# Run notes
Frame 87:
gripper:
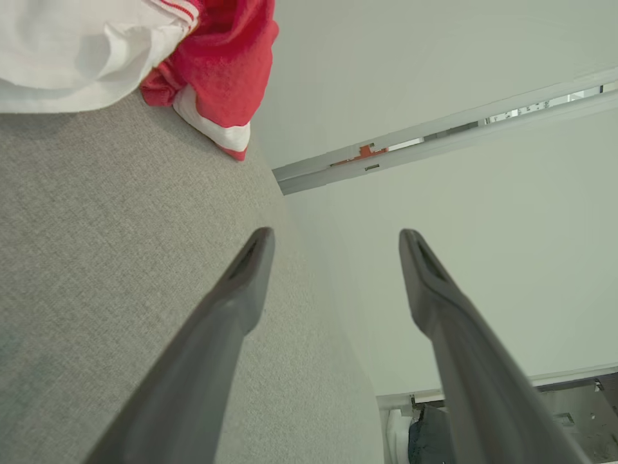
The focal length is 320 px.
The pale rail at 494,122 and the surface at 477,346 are 73 centimeters apart.
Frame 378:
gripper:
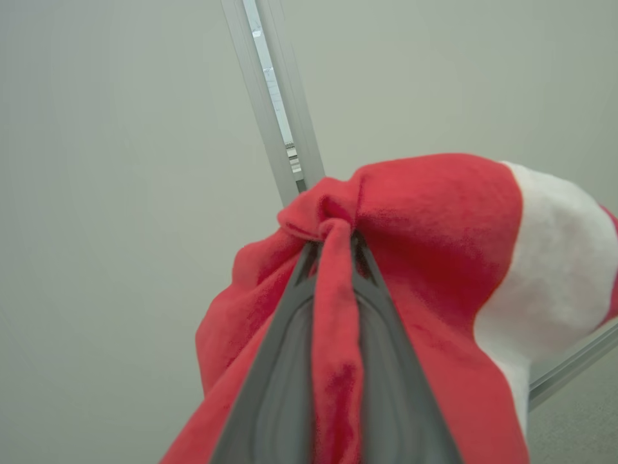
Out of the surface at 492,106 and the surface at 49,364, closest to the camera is the surface at 49,364.
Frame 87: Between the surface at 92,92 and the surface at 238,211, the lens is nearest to the surface at 92,92.
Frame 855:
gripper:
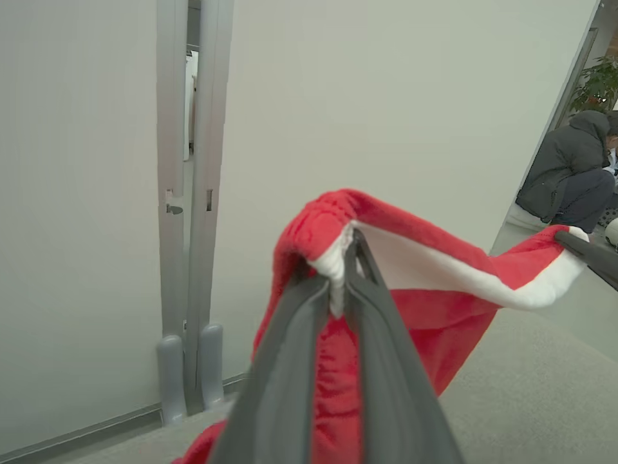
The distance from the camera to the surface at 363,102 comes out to 51 centimeters.
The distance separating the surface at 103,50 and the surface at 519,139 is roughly 90 centimeters.
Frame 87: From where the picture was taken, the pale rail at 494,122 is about 64 centimeters away.
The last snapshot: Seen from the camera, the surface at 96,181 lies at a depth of 39 centimeters.
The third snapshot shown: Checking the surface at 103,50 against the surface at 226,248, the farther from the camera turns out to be the surface at 226,248.
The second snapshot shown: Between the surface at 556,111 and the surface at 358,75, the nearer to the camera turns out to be the surface at 358,75.
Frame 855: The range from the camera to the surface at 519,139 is 78 centimeters.
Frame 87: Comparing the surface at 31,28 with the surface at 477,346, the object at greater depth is the surface at 31,28.
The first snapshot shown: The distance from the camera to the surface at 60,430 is 14 centimeters.
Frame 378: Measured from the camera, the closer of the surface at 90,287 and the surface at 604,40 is the surface at 90,287.
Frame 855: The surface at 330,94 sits 48 centimeters from the camera.
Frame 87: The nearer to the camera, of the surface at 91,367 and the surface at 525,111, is the surface at 91,367.
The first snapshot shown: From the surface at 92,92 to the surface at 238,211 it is 17 centimeters.
